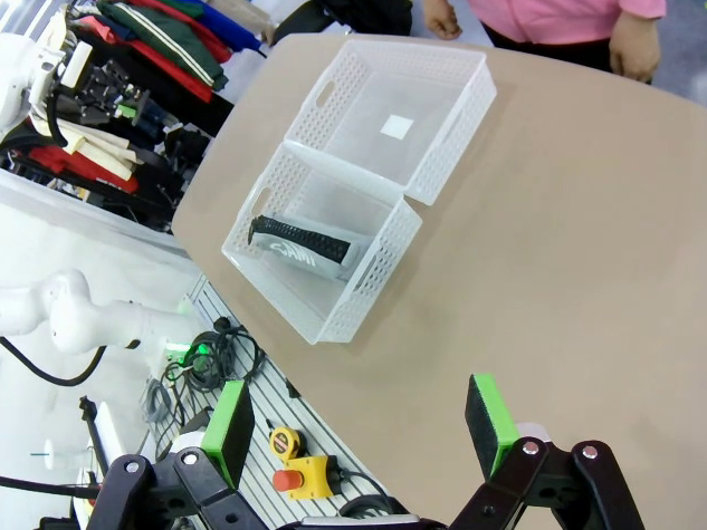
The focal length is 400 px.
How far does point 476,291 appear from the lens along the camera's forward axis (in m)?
0.45

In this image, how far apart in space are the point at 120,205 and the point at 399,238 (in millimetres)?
2364

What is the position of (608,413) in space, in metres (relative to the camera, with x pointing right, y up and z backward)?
(0.250, -0.144, -0.324)

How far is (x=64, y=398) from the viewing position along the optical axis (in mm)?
1285

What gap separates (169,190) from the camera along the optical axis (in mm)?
2667

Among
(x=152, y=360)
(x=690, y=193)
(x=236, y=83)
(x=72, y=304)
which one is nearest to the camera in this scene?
(x=690, y=193)

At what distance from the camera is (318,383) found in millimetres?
553

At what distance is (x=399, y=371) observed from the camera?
1.584 ft

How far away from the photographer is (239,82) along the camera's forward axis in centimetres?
291.2

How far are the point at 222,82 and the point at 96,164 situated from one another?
72.8cm

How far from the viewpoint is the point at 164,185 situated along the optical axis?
2.59 meters

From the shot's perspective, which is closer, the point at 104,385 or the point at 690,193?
the point at 690,193

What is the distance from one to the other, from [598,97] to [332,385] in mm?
519

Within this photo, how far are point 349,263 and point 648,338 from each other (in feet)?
1.16

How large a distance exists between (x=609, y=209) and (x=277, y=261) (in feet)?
1.67

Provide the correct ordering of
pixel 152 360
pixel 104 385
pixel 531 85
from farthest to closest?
pixel 104 385, pixel 152 360, pixel 531 85

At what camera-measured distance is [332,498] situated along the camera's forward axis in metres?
0.62

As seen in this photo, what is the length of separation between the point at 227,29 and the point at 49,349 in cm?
159.4

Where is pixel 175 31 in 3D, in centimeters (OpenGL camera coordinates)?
(-74.8, 98.9, -140.2)

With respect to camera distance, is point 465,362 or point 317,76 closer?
point 465,362

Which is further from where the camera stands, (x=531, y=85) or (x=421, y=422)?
(x=531, y=85)

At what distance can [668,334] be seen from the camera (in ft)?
1.01

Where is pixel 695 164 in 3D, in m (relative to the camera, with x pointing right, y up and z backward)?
(0.376, 0.113, -0.322)
